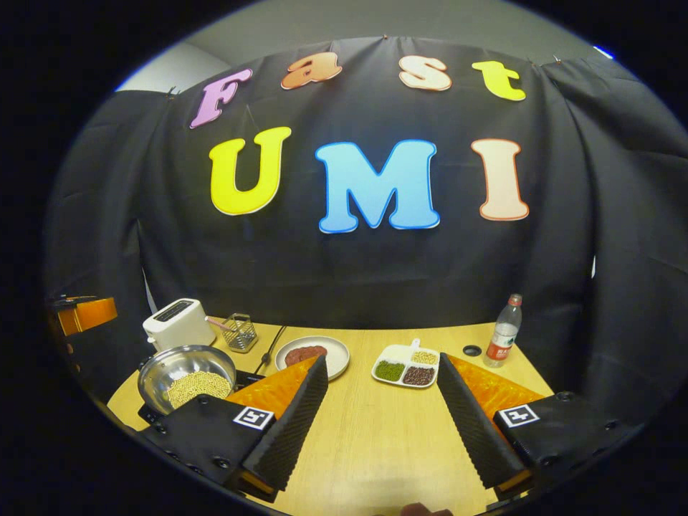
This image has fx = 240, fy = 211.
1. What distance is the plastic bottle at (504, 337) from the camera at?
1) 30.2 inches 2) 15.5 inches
2
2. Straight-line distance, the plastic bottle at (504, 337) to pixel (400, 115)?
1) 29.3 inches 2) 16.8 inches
1
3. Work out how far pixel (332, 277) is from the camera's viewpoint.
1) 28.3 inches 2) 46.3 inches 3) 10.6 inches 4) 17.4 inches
1
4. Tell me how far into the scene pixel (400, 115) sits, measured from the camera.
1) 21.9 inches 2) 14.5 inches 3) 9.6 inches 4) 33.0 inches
1
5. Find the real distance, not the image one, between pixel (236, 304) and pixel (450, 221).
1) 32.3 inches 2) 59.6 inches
1
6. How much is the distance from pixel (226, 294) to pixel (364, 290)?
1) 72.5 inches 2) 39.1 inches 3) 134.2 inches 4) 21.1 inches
4
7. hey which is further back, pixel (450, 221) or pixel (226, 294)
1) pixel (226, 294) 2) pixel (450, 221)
1
